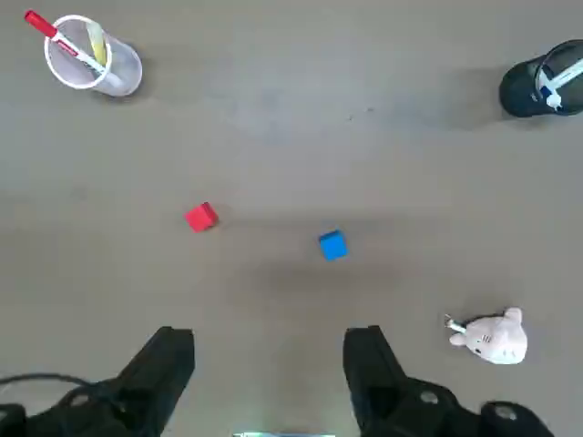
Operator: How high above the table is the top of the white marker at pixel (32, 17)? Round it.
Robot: 5 inches.
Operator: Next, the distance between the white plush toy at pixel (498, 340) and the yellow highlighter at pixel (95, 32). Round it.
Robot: 29 inches.
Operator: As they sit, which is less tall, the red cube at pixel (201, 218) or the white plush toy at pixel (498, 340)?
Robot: The red cube.
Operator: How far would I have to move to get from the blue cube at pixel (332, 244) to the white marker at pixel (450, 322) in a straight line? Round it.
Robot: 10 inches.
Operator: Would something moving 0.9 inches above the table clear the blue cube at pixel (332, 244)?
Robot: No.
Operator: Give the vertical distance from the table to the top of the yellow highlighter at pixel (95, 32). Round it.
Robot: 4 inches.
